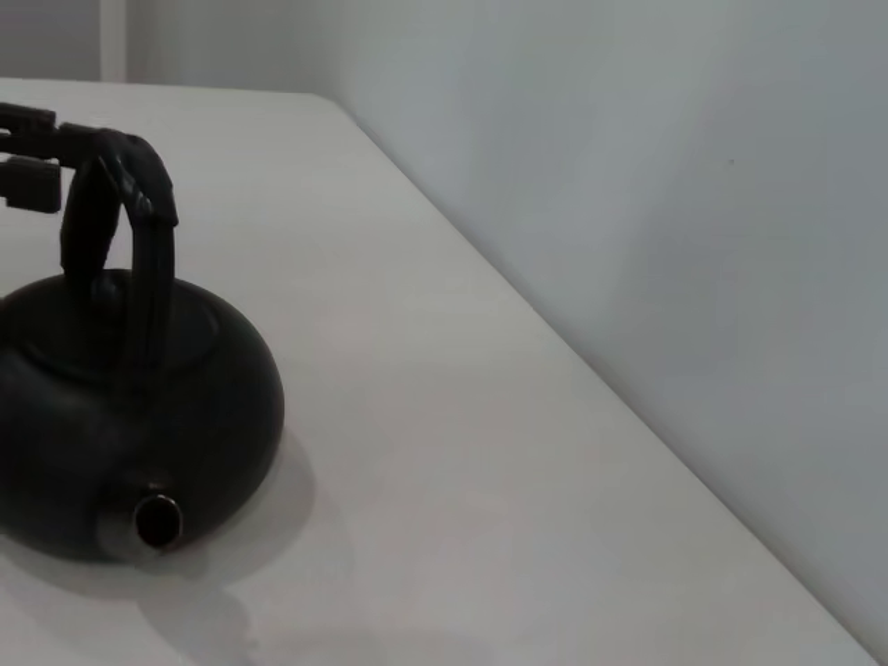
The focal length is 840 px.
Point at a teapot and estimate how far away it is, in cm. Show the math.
Location: (126, 416)
Edge pixels: (142, 139), (142, 561)
Size in pixels = 561 − 139 = 422 px
Real size ≈ 14.0 cm
Distance from the camera = focal length × real size ÷ size in pixels = 840 × 14.0 ÷ 422 = 27.9 cm
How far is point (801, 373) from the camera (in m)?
0.42
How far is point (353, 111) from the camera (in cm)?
75.2
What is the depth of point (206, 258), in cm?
52.6
